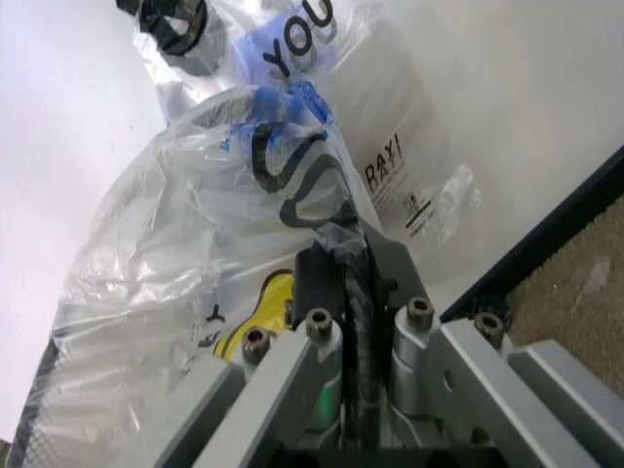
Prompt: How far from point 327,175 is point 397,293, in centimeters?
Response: About 4.2 cm, straight-line.

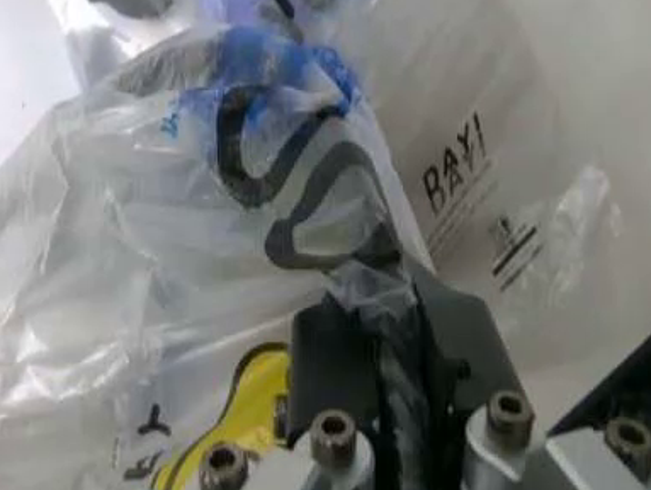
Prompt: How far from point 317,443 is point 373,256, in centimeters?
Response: About 3.9 cm, straight-line.

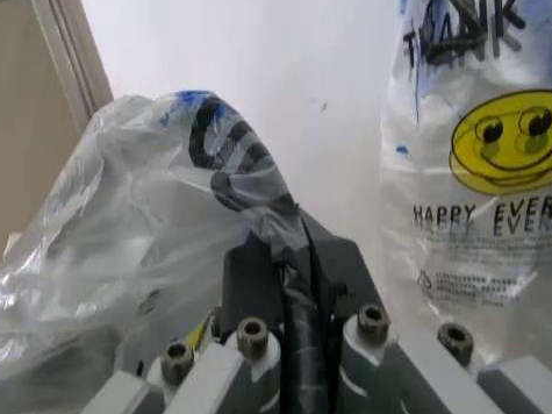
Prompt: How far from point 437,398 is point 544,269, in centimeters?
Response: About 38.9 cm, straight-line.

